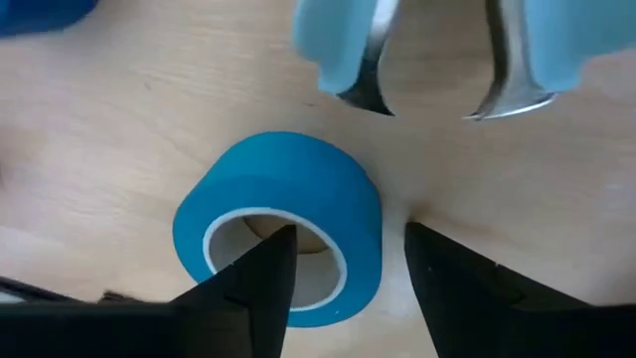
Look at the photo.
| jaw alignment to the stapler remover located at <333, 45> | 0.8 cm left; 5.8 cm up |
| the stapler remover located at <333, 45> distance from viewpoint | 5.9 cm |
